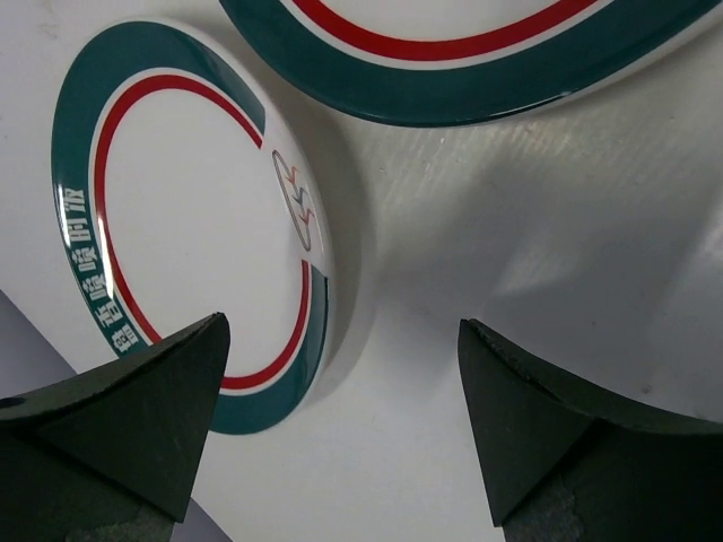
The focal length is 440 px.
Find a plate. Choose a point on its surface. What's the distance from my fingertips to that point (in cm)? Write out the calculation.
Where the fingertips would meet: pixel (342, 326), depth ≈ 14.9 cm
Plate: pixel (189, 209), depth ≈ 22.5 cm
Forward = object depth - fingertip depth = 22.5 - 14.9 = 7.6 cm
Right of the fingertips ≈ -8.1 cm
Down from the fingertips ≈ -5.1 cm
Straight-line distance = sqrt(forward^2 + right^2 + down^2) = sqrt(7.6^2 + (-8.1)^2 + (-5.1)^2) = 12.2 cm
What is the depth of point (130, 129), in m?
0.227
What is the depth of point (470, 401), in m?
0.134
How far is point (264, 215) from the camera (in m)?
0.199
